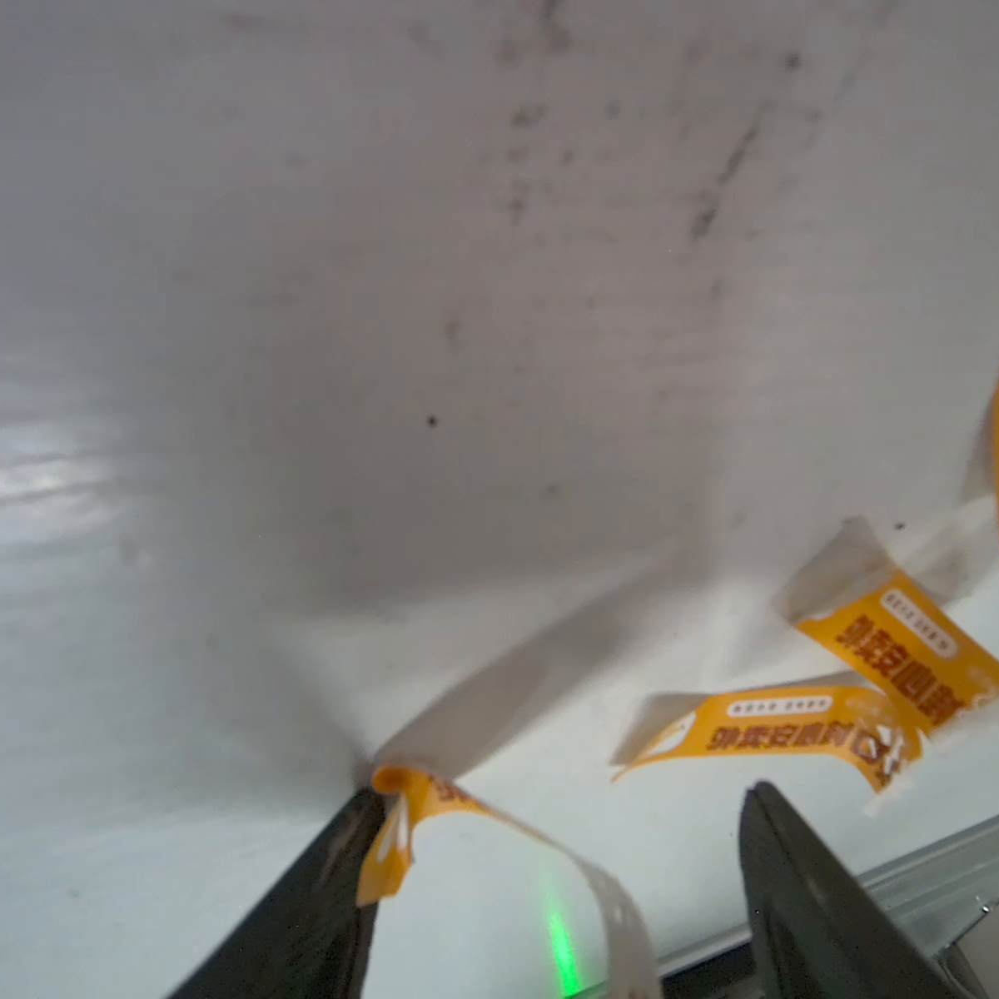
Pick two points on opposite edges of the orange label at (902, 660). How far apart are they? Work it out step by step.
Real size ~ 1.9 cm
Opposite edges: (879, 687), (944, 614)
Size in pixels = sqrt((944 - 879)**2 + (687 - 614)**2) = 98 px
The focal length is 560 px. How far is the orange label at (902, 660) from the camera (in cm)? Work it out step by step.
Depth = focal length * real size / size in pixels = 560 * 1.9 / 98 = 10.9 cm
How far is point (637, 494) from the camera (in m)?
0.073
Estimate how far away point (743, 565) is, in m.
0.089
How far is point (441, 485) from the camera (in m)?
0.063
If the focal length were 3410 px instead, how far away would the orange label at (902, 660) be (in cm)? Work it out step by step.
Depth = focal length * real size / size in pixels = 3410 * 1.9 / 98 = 66.1 cm
